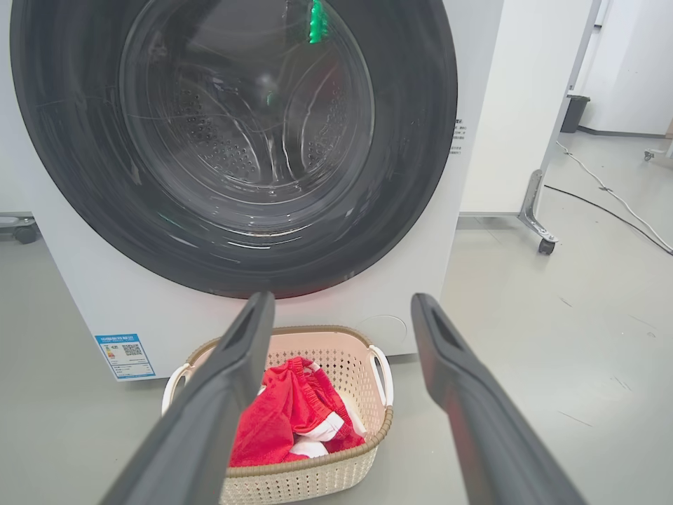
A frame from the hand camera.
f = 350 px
Looking at the spot at pixel (x=294, y=419) and the spot at pixel (x=251, y=25), the one further back is the spot at pixel (x=294, y=419).
Along the camera's viewing axis, the spot at pixel (x=549, y=135) is 102.0 cm out.
Of the spot at pixel (x=60, y=475) and the spot at pixel (x=621, y=239), the camera is farther from the spot at pixel (x=621, y=239).
